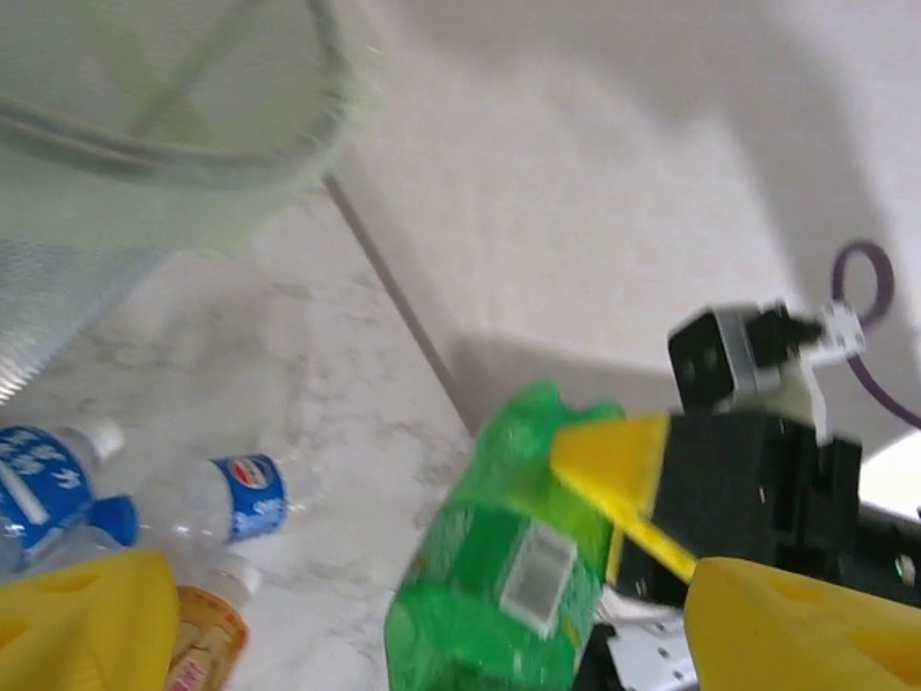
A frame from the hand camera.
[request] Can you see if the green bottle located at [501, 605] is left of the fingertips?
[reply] Nope
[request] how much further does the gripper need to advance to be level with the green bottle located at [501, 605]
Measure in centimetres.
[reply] About 6.2 cm
